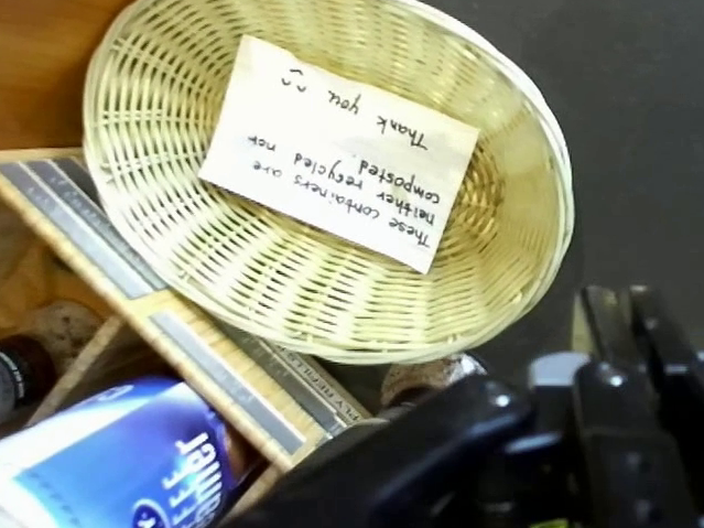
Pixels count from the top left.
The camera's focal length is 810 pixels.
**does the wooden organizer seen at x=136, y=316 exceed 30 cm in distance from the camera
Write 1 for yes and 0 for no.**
1

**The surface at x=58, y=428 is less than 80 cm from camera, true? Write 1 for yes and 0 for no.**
1

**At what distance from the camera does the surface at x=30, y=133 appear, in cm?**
42.5

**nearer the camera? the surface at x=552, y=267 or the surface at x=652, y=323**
surface at x=652, y=323

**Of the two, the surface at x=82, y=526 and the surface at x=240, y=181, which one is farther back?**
surface at x=240, y=181

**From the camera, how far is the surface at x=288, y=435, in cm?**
37.8

